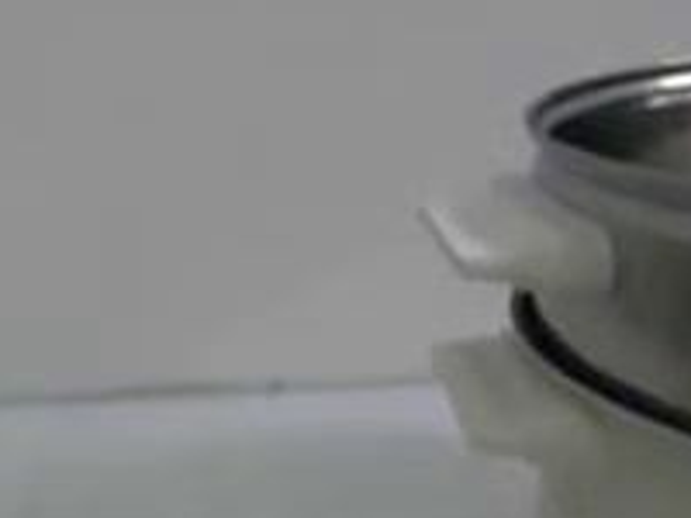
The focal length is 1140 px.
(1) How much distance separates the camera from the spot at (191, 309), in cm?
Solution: 72.5 centimetres
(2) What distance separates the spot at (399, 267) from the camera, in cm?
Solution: 74.1 centimetres
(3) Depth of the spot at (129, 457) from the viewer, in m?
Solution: 0.654 metres
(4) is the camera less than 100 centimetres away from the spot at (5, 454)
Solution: yep
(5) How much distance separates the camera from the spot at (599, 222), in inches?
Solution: 14.7 inches
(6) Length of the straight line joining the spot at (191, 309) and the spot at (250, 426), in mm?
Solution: 86 millimetres
